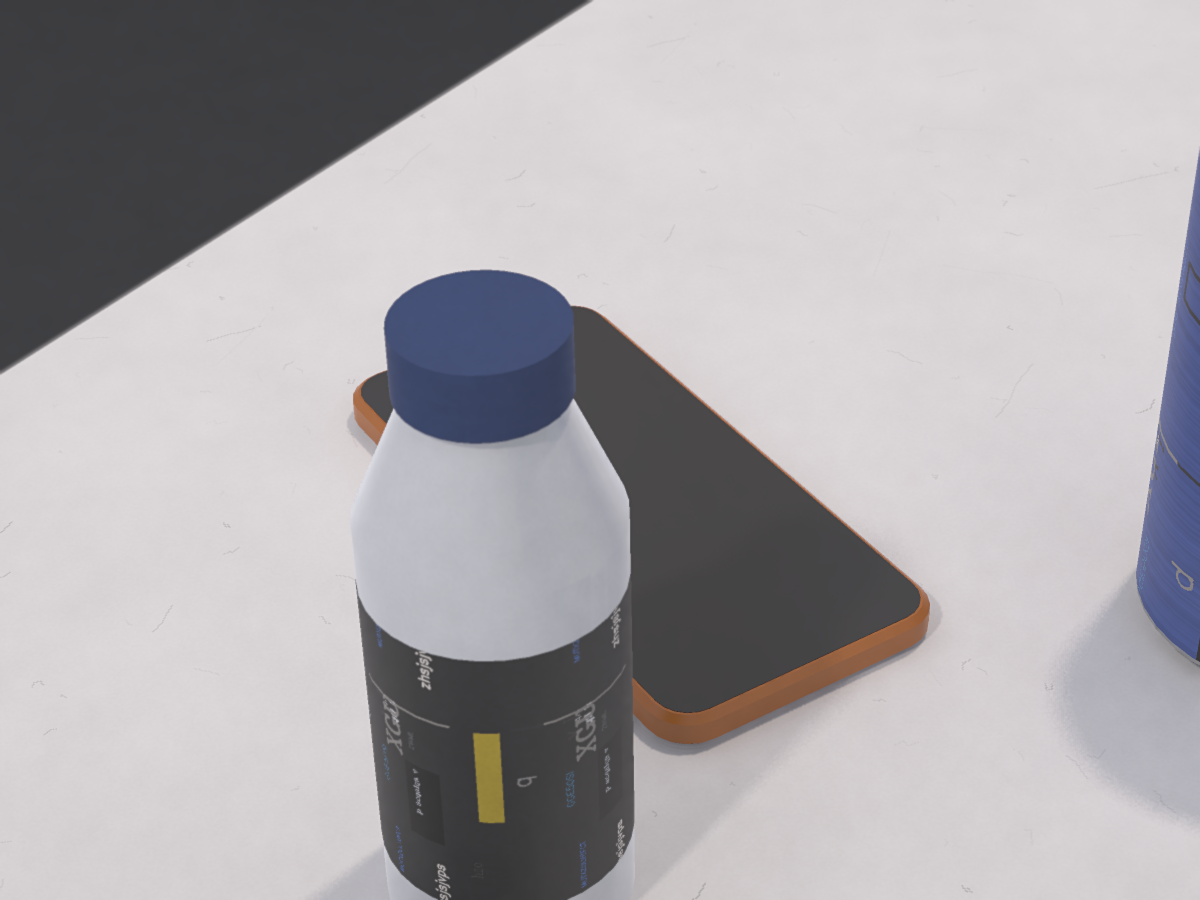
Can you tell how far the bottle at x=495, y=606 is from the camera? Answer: 38.5 cm.
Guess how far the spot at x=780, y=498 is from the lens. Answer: 53.3 cm.
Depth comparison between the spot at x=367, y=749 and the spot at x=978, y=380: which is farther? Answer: The spot at x=978, y=380.
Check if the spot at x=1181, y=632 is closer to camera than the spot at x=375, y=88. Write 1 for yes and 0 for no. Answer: 1
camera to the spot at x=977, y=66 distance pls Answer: 70.8 cm.
